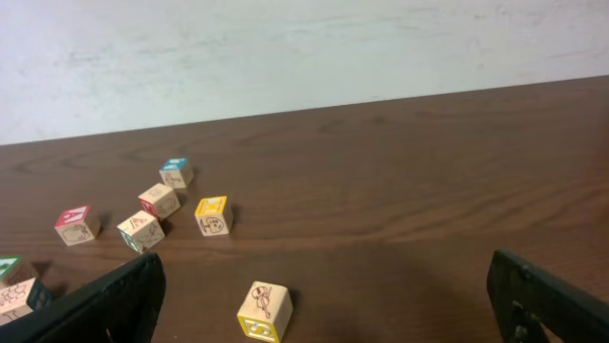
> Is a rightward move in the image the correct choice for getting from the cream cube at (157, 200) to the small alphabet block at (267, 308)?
yes
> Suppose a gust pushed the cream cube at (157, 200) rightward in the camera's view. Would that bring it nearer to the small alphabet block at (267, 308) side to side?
yes
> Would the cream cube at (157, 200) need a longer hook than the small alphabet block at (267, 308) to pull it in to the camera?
yes
